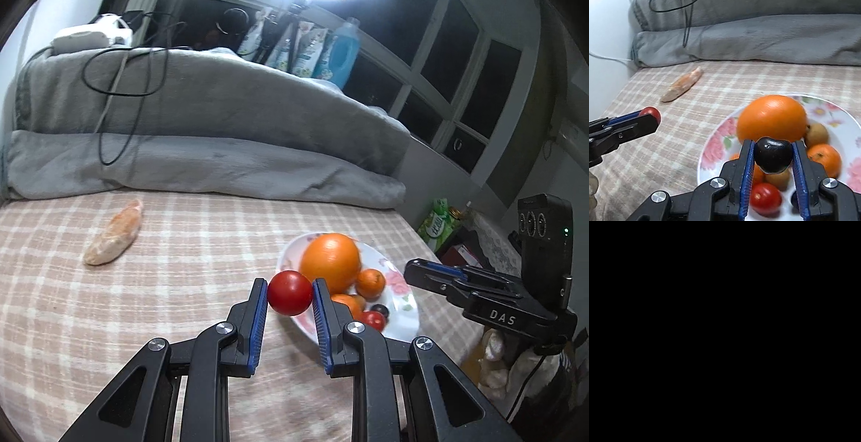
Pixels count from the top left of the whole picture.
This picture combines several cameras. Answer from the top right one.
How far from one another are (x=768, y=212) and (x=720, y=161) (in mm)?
83

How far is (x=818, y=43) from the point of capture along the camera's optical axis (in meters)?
0.288

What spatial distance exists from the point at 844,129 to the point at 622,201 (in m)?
0.319

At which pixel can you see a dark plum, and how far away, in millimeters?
(774, 155), 110 millimeters

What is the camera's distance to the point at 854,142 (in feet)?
0.530

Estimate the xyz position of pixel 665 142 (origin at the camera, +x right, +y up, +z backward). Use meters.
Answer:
(-0.098, -0.052, -0.301)

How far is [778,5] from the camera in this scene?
0.316 meters

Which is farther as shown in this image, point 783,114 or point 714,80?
point 714,80

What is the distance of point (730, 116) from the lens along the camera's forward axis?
244mm

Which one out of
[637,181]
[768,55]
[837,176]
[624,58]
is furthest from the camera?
[624,58]

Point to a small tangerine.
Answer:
(825, 159)

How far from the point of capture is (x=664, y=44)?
49.6 cm

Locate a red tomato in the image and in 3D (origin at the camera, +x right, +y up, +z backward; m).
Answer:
(766,199), at (0.031, -0.077, -0.152)

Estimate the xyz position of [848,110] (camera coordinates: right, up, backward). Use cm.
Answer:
(16.1, -0.2, -22.0)

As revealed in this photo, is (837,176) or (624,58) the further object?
(624,58)

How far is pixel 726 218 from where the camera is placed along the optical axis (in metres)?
0.070

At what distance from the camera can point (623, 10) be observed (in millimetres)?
485

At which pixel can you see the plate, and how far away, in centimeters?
(858,131), 16.3 centimeters

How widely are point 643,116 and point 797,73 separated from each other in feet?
0.817

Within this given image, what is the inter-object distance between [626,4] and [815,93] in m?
0.587

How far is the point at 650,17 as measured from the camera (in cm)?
49.6
